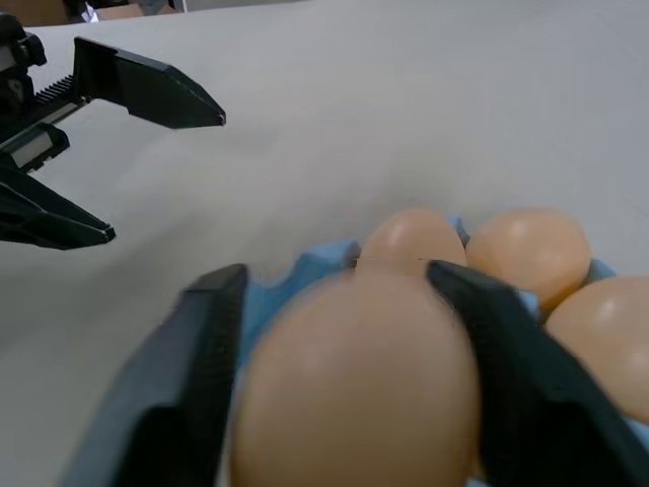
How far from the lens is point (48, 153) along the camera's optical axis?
164 millimetres

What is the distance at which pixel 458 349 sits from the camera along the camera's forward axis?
7.0cm

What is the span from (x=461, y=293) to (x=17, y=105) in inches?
7.13

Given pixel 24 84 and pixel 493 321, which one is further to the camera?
pixel 24 84

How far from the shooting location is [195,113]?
0.182m

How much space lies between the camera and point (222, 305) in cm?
7.6

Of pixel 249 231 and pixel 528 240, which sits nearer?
pixel 528 240

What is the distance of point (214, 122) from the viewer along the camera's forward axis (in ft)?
0.607

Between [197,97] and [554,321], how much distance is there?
0.540 feet

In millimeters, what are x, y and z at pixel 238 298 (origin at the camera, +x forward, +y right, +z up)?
(85, -17, -12)

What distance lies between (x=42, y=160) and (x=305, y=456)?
6.47 inches

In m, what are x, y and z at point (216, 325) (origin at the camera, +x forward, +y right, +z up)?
(0.072, -0.018, -0.015)

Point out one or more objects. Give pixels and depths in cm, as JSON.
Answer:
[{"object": "egg", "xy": [355, 392], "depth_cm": 6.3}]

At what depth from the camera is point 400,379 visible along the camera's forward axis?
0.210 ft

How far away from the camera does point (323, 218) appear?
0.682 ft

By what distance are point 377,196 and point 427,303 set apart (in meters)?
0.146

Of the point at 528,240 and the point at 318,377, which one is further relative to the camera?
the point at 528,240

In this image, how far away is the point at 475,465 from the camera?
0.066 metres
